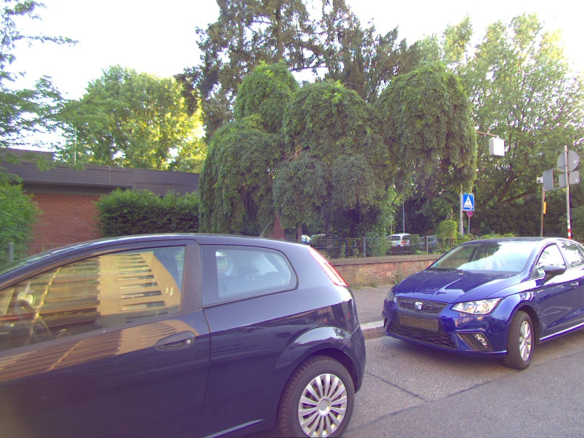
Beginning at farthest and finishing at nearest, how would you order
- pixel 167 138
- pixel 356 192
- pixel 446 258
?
pixel 167 138 → pixel 356 192 → pixel 446 258

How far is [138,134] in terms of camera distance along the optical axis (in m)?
43.0

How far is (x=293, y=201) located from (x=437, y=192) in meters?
32.4

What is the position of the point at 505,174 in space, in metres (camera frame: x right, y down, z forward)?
(20.10, -4.01, 32.80)

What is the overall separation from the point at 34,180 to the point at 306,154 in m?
11.8

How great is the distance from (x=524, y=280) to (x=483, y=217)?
28554mm

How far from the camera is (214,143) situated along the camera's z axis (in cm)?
1066

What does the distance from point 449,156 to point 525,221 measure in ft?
78.4

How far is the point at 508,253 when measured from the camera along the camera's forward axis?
6.41 metres

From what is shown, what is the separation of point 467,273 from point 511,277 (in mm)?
497

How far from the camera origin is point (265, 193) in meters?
9.92

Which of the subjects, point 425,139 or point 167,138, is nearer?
point 425,139

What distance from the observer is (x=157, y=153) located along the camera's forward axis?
43687mm

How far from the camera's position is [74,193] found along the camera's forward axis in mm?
15211

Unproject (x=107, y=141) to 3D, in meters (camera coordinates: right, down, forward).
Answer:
(-22.68, -9.17, 45.61)

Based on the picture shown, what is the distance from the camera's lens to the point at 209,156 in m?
10.7

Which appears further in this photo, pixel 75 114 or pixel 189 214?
pixel 189 214

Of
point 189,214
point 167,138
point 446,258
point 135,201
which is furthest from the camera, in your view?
point 167,138

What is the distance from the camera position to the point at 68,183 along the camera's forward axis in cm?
1522

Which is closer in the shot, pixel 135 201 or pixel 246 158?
pixel 246 158

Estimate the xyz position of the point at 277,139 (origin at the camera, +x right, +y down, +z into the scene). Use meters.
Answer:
(-0.38, -2.15, 10.09)

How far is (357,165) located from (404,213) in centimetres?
3270

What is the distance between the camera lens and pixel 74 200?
1520cm
